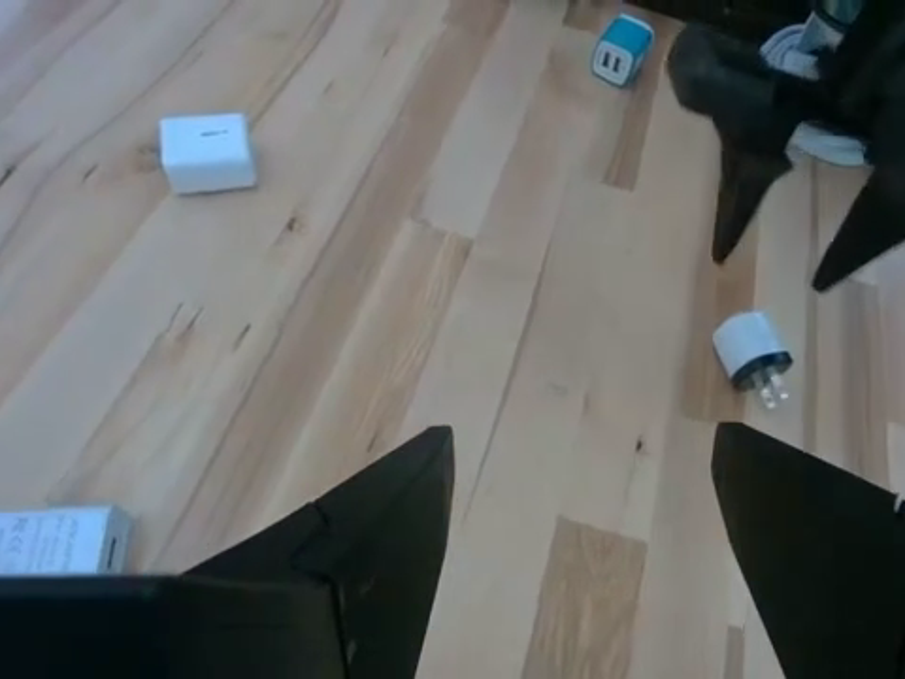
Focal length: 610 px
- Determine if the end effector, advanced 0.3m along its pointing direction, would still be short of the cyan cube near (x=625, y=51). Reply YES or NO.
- YES
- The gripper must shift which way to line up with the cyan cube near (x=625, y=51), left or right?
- To line up with the cyan cube near (x=625, y=51), the gripper must shift right.
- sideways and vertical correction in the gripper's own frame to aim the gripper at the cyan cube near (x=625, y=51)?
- To center the cyan cube near (x=625, y=51) on the tool axis, the gripper moves 0.054m right and 0.106m up.
